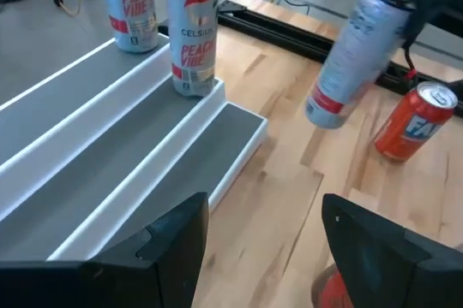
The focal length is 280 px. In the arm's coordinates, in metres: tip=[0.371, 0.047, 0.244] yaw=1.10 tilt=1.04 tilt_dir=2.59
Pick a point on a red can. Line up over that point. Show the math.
Red can: pixel (423, 110)
Spot straight below the gripper: below the picture
Gap right in the picture ≈ 0.256 m
Gap up in the picture ≈ 0.230 m
Picture right, in the arm's axes = (cos(yaw), sin(yaw)) = (cos(1.10), sin(1.10)) = (0.454, 0.891)
Picture up, in the arm's axes = (-sin(yaw), cos(yaw)) = (-0.891, 0.454)
Move = gap right · picture right + gap up · picture up = 0.256 · (0.454, 0.891) + 0.230 · (-0.891, 0.454) = (-0.089, 0.333) m
New position = tip + move = (0.371, 0.047) + (-0.089, 0.333) = (0.282, 0.380) m
Distance to move = √((-0.089)² + 0.333²) = 0.345 m
Lined up already (within 0.02 m)? 0.345 ≥ 0.02, so no
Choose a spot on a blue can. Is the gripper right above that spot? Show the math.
Blue can: pixel (132, 15)
Spot straight below the gripper: below the picture
Gap right in the picture ≈ -0.132 m
Gap up in the picture ≈ 0.284 m
Picture right, in the arm's axes = (cos(yaw), sin(yaw)) = (cos(1.10), sin(1.10)) = (0.454, 0.891)
Picture up, in the arm's axes = (-sin(yaw), cos(yaw)) = (-0.891, 0.454)
Move = gap right · picture right + gap up · picture up = -0.132 · (0.454, 0.891) + 0.284 · (-0.891, 0.454) = (-0.313, 0.011) m
New position = tip + move = (0.371, 0.047) + (-0.313, 0.011) = (0.058, 0.058) m
Distance to move = √((-0.313)² + 0.011²) = 0.313 m
Lined up (within 0.02 m)? 0.313 ≥ 0.02, so no
